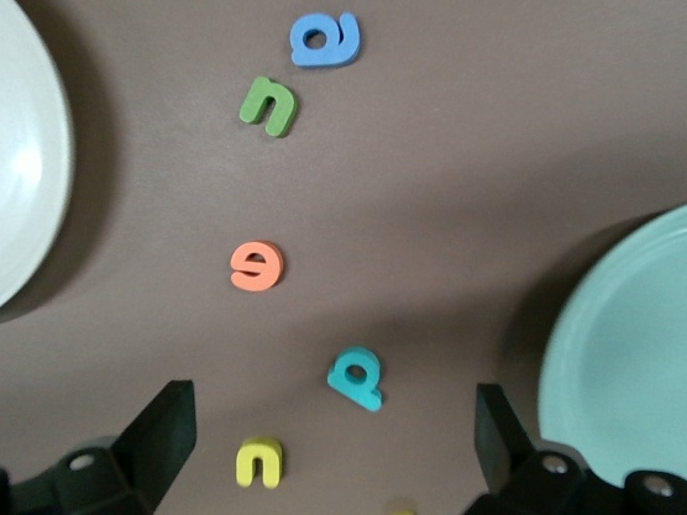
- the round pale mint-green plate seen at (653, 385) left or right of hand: right
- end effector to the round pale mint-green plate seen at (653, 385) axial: 8 centimetres
